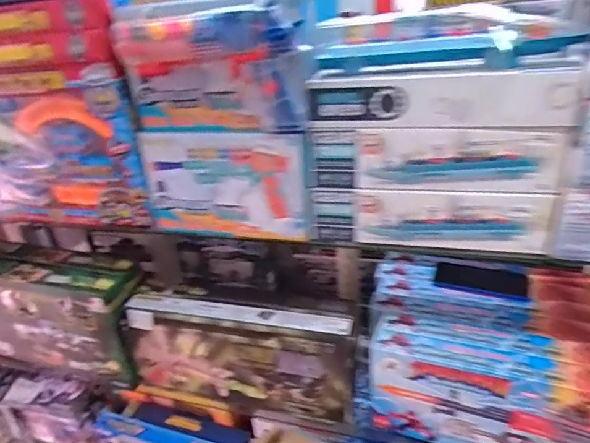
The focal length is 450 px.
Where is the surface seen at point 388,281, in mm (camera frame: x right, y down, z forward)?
(180, 116, 886)

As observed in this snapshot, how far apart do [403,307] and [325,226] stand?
28.2 centimetres

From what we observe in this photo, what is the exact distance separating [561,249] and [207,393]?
0.681 metres

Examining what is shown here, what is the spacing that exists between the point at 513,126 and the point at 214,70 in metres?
0.355

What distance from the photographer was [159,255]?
3.745 feet

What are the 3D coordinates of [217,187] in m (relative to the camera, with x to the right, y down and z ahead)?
(-0.112, -0.049, 0.633)

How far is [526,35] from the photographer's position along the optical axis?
49.4 centimetres

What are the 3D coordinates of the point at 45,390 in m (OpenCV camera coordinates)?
(-0.650, 0.439, 1.114)

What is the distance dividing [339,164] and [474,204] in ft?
0.563

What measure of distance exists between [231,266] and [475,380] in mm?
630

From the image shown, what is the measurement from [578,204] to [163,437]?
96.0cm

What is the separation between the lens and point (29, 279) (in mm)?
849

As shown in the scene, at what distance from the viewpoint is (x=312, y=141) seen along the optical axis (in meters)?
0.575

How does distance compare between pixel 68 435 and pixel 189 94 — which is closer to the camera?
pixel 189 94

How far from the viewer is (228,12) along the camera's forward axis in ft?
1.608

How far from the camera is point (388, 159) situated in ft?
1.858

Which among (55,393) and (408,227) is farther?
(55,393)

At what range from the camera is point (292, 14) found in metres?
0.499

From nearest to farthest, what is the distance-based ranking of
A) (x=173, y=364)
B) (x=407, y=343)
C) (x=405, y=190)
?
(x=405, y=190) < (x=407, y=343) < (x=173, y=364)

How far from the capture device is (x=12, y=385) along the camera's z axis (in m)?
1.111

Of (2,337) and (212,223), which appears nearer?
(212,223)

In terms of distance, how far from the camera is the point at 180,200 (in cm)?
65.7

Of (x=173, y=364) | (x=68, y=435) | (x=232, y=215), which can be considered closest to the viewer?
(x=232, y=215)
